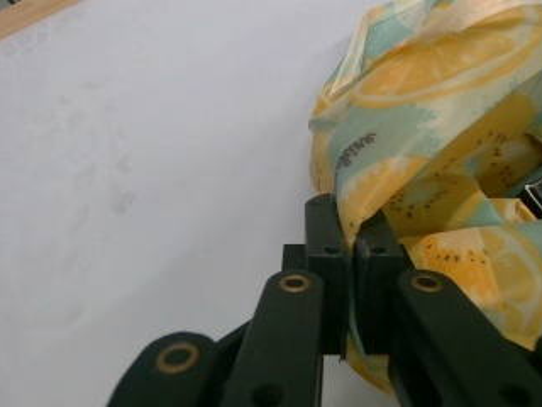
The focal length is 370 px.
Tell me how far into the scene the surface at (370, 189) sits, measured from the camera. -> Estimated at 8.9 centimetres.
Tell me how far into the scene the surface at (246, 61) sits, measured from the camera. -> Estimated at 22.2 centimetres.
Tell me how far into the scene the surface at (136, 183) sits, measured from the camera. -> Estimated at 19.3 centimetres.
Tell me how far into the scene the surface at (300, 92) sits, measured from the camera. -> Estimated at 20.3 centimetres.
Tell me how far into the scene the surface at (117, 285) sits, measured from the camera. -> Estimated at 16.8 centimetres.
